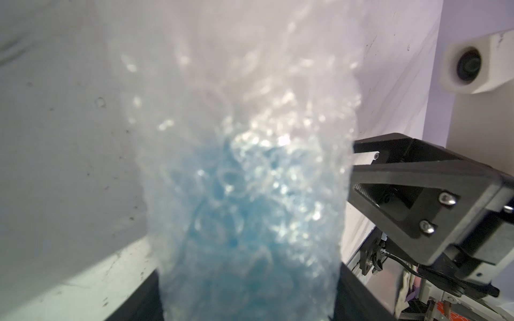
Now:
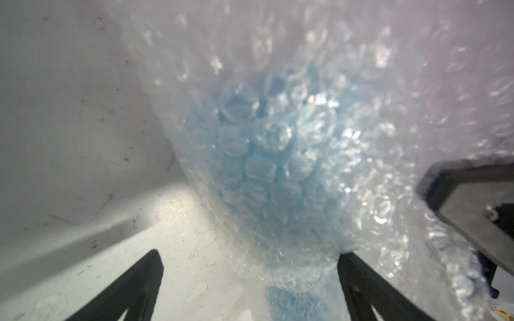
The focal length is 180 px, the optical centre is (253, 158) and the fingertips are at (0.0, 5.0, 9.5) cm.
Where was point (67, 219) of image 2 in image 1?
[79, 283]
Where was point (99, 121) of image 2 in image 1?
[104, 189]
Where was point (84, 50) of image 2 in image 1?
[88, 129]
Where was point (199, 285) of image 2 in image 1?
out of view
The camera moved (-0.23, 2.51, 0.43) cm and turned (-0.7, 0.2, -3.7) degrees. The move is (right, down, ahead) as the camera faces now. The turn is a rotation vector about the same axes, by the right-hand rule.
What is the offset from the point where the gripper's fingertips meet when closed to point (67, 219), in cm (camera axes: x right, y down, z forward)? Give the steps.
Match in image 1: (79, 283)
Lens distortion: small
Without the rotation = (79, 283) rotated by (0.7, -0.2, 3.7) degrees = (72, 269)
Shift in y = 269 - 219 = 50 px
Pixels from centre = 269 - 158 = 111 px
Depth = (focal length · move down - pixels from centre · move ahead) / shift = (180 · 2.51 - 111 · 0.43) / 50 = (451.8 - 47.73) / 50 = 404.07 / 50 = 8.1 cm
Right of the camera = (x - centre x) · depth / focal length = (67 - 253) · 8.1 / 180 = -8.4 cm
Down from the camera = (y - centre y) · depth / focal length = (219 - 158) · 8.1 / 180 = 2.7 cm
Offset = (right, down, depth) - fingertips = (-8.4, 2.7, 8.1) - (0.0, 5.0, 9.5) = (-8.4, -2.3, -1.4) cm
Between the fingers? no
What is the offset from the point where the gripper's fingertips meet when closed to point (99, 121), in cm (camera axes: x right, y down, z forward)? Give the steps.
Match in image 1: (104, 189)
Lens distortion: small
Without the rotation = (104, 189) rotated by (0.7, -0.2, 3.7) degrees = (102, 177)
Shift in y = 177 - 121 = 56 px
Pixels from centre = 177 - 158 = 19 px
Depth = (focal length · move down - pixels from centre · move ahead) / shift = (180 · 2.51 - 19 · 0.43) / 56 = (451.8 - 8.17) / 56 = 443.63 / 56 = 7.9 cm
Right of the camera = (x - centre x) · depth / focal length = (99 - 253) · 7.9 / 180 = -6.8 cm
Down from the camera = (y - centre y) · depth / focal length = (121 - 158) · 7.9 / 180 = -1.6 cm
Offset = (right, down, depth) - fingertips = (-6.8, -1.6, 7.9) - (0.0, 5.0, 9.5) = (-6.8, -6.6, -1.6) cm
Between the fingers? no
